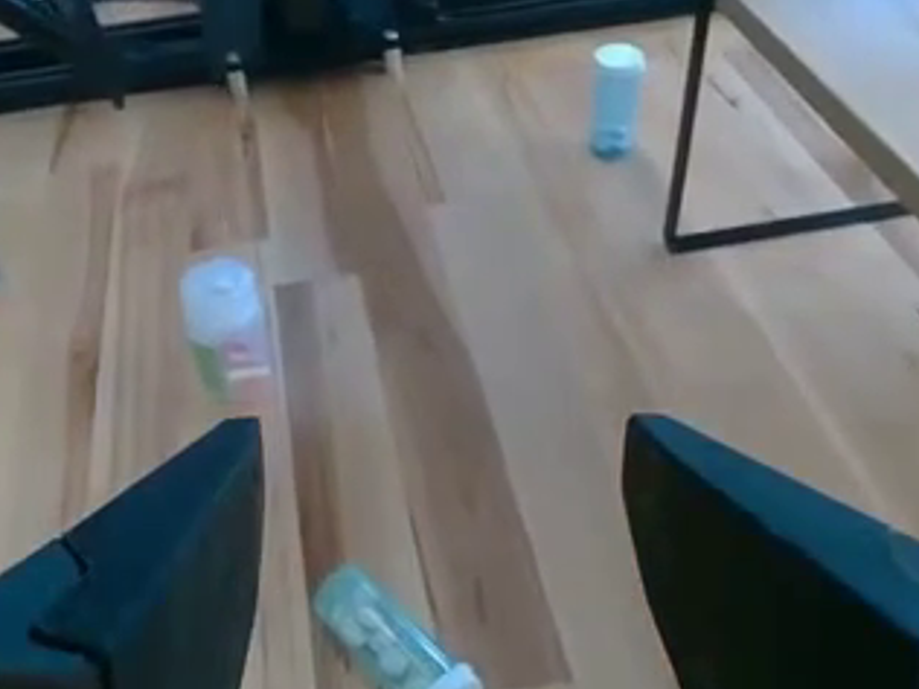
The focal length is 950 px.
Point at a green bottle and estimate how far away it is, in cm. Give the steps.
Pixel: (396, 649)
Edges: (366, 679), (420, 626)
Size in pixels = sqrt((420 - 366)^2 + (679 - 626)^2) = 76 px
Actual size: about 2.6 cm
Distance from the camera = focal length * actual size / size in pixels = 950 * 2.6 / 76 = 32.5 cm
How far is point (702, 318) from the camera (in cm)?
44.5
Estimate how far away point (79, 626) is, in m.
0.061
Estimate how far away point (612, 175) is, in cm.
53.1
